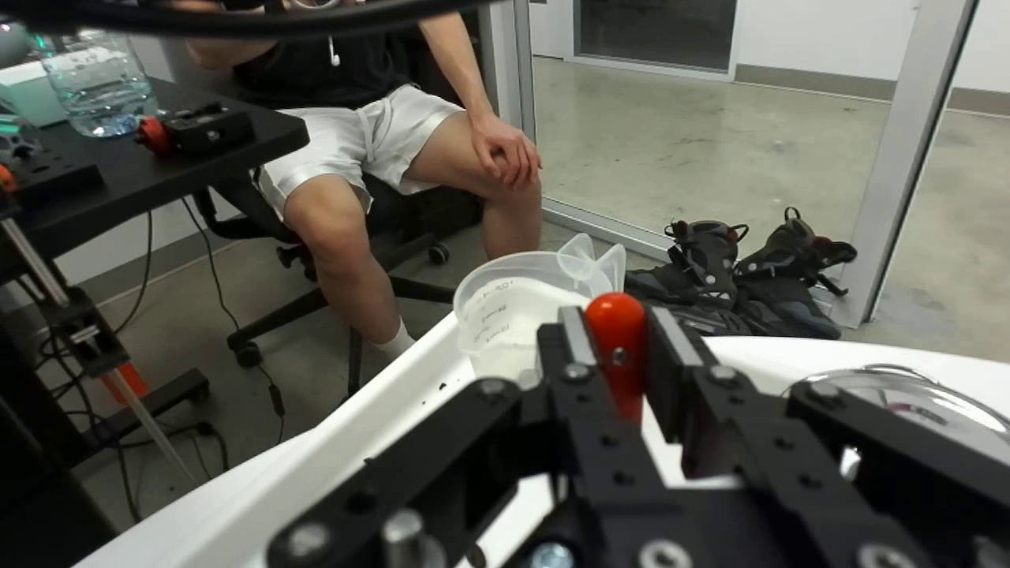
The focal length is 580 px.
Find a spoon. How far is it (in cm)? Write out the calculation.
Pixel: (619, 338)
Edge pixels: (610, 293), (639, 422)
Span in the image = √((639 - 610)² + (422 - 293)²) = 132 px
Actual span ≈ 3.8 cm
Distance = focal length × actual span / span in the image = 580 × 3.8 / 132 = 16.7 cm
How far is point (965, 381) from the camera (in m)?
0.341
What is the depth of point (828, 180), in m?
2.038
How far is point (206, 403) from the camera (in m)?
1.339
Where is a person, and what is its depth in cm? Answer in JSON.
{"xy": [411, 130], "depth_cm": 111.5}
